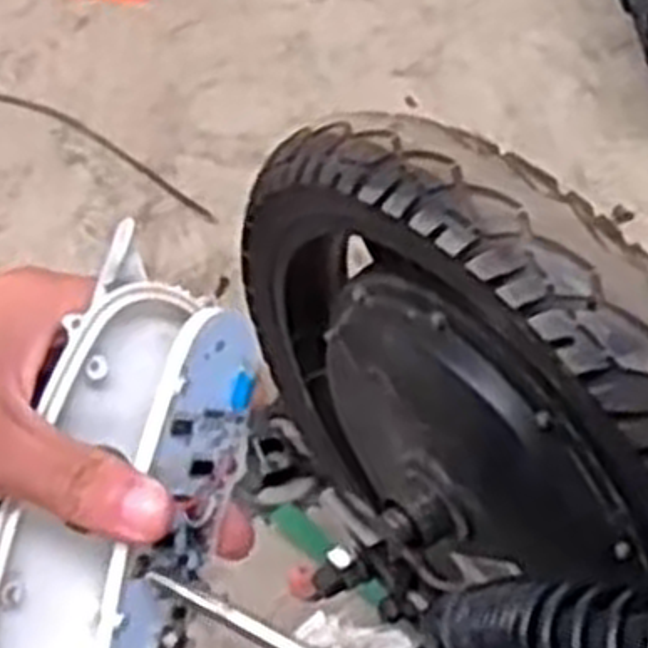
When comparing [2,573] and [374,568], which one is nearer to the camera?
[2,573]

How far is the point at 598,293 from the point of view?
0.511 meters

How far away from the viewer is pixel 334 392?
794 mm

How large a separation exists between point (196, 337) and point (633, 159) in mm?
718

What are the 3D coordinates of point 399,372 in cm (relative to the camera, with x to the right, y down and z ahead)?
(3.7, 2.4, 64.3)

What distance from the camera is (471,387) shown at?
0.615 m

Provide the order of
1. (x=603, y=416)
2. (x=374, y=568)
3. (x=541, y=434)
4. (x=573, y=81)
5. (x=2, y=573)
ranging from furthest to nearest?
(x=573, y=81) → (x=374, y=568) → (x=541, y=434) → (x=603, y=416) → (x=2, y=573)

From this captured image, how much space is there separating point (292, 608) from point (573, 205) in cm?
41.5

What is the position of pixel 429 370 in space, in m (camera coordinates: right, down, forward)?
(0.051, 0.022, 0.632)

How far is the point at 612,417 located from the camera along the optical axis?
1.699 feet

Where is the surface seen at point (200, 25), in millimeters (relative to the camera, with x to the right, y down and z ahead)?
(-104, -253, 1058)

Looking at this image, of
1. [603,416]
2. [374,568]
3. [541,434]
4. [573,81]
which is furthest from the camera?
[573,81]

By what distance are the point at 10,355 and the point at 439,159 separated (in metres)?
0.251

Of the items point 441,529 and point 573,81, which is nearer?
point 441,529

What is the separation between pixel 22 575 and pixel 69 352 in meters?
0.067

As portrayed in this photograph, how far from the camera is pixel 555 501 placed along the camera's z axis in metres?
0.611

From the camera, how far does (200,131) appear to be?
102.0 centimetres

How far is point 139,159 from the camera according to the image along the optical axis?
3.268 ft

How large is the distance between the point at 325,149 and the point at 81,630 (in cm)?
30.4

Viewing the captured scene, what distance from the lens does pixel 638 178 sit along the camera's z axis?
1011 millimetres

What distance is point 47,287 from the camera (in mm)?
379

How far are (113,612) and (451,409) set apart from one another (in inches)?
11.44
